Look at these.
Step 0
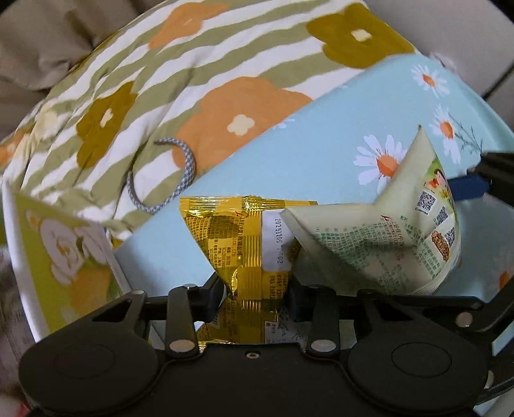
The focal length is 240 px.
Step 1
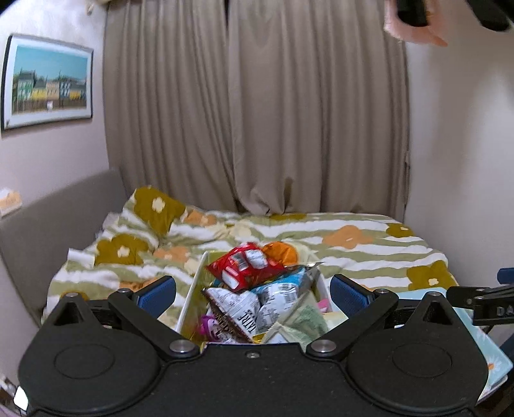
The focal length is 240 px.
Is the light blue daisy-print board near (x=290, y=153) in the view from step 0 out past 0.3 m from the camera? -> No
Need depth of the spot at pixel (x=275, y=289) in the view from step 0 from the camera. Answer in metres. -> 0.109
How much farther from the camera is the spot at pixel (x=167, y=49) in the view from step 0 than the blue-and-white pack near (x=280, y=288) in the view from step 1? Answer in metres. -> 0.113
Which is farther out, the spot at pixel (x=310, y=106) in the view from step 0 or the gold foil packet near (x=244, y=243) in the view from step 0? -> spot at pixel (x=310, y=106) in the view from step 0
